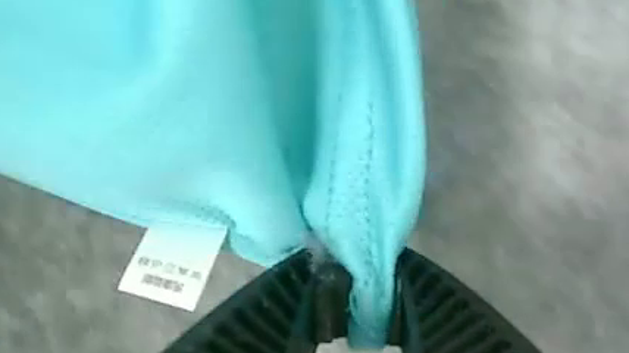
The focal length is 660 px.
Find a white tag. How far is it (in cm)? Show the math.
Pixel: (172, 269)
Edge pixels: (139, 245), (209, 275)
Apparent span = √((209 − 139)² + (275 − 245)²) = 76 px
Physical span ≈ 1.8 cm
Depth = focal length × physical span ÷ apparent span = 660 × 1.8 ÷ 76 = 15.6 cm
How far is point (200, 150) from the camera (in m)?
0.139
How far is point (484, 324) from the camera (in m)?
0.106
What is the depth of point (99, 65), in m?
0.139
